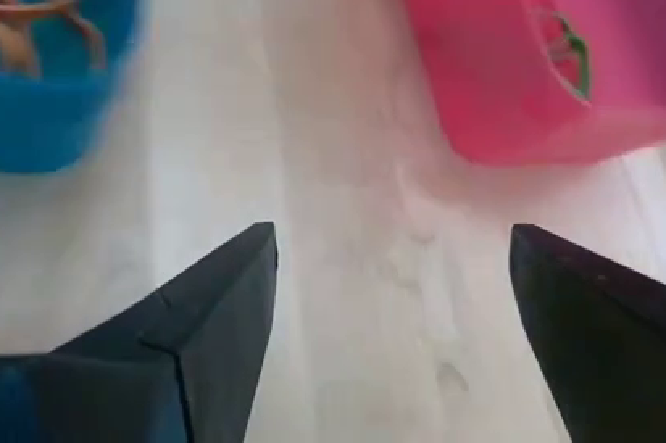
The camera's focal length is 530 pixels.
Prompt: To look directly at the red basket @ (552, 24), should a person sharing the camera's viewpoint turn left or right?
Response: right

Prompt: To push the red basket @ (552, 24) aside, should the gripper travel along the left or right part of the frame?
Response: right

